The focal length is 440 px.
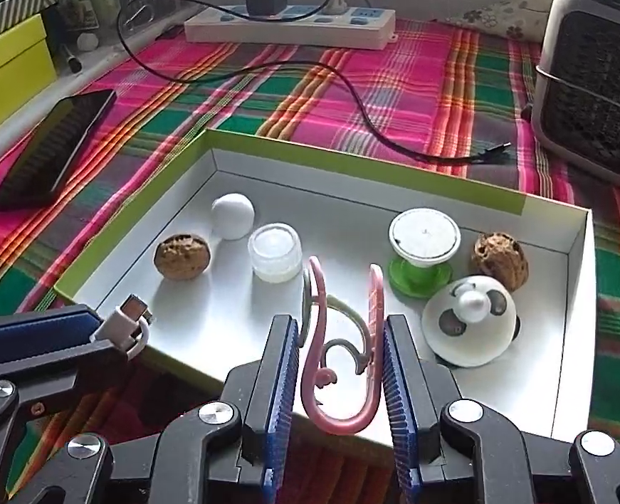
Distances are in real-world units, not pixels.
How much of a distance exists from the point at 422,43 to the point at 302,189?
11.17 inches

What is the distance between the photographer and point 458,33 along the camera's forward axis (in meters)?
0.45

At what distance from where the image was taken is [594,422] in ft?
0.52

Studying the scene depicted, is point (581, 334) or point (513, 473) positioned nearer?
point (513, 473)

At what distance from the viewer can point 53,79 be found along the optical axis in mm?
474

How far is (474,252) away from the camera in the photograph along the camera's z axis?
20.7 centimetres

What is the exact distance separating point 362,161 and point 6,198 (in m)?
0.28

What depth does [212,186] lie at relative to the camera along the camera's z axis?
0.935ft

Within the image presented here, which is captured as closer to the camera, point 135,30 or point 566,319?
point 566,319

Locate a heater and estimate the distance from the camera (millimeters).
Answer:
(619,90), 212 millimeters

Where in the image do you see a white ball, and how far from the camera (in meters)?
[233,215], 0.236 meters

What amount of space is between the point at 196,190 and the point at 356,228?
0.363ft

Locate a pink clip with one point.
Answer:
[376, 346]

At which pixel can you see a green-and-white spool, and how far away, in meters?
[423,250], 0.193 meters

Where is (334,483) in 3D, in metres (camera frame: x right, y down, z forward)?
(0.009, 0.094, 0.160)

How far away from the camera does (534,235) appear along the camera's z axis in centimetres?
22.0

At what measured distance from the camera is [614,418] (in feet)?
0.51

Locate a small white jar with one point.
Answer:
(275, 252)

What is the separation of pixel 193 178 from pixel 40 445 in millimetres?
188

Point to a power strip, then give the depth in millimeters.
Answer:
[292,26], 436 millimeters

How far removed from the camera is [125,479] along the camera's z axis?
0.07m

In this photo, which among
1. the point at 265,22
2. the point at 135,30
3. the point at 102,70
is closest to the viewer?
the point at 265,22

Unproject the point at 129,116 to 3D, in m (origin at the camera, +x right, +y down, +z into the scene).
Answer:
(-0.170, -0.123, 0.370)
